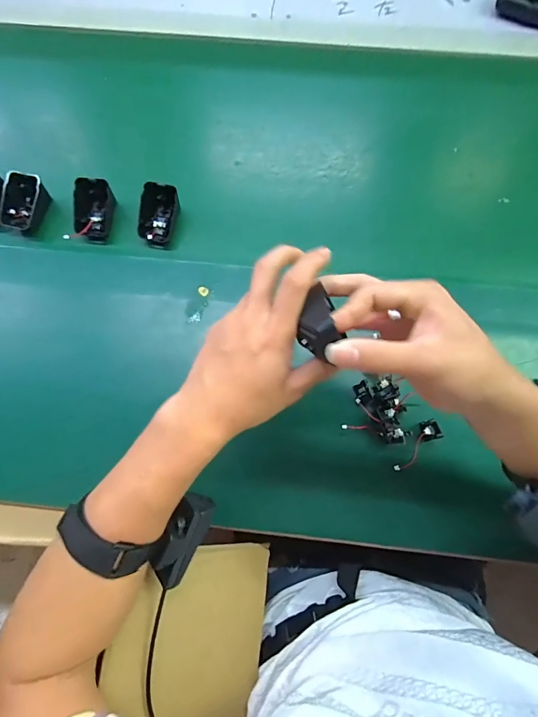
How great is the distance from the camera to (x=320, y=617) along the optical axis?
426 mm

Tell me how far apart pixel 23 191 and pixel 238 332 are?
0.396 m

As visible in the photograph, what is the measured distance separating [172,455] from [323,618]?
0.970 ft

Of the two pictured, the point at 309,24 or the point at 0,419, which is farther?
the point at 309,24

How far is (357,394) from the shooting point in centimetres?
41.7

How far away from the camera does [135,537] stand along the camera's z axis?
265mm

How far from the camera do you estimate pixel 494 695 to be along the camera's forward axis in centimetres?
27.2

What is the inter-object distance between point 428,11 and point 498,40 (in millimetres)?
131

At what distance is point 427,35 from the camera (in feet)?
1.996

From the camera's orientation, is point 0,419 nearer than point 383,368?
No

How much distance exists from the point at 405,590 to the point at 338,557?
8.2 cm

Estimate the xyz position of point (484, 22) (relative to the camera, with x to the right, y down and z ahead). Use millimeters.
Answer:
(356, -555, 607)

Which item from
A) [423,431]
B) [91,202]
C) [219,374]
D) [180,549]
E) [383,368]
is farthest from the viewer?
[91,202]

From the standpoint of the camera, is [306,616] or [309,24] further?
[309,24]

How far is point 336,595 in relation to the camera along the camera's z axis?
17.37 inches

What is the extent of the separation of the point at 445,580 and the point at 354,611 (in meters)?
0.153

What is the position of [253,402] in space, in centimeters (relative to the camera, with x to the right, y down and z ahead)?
(-1.1, 3.1, 26.5)

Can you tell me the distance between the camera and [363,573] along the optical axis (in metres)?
0.451

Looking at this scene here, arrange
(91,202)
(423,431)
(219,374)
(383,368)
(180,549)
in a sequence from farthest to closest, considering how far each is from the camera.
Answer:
(91,202)
(423,431)
(180,549)
(219,374)
(383,368)

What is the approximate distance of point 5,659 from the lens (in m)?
0.266

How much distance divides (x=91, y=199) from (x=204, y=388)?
0.356m

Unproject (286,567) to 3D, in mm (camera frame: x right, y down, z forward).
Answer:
(23, 270, 492)

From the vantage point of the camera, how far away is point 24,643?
26.8 cm
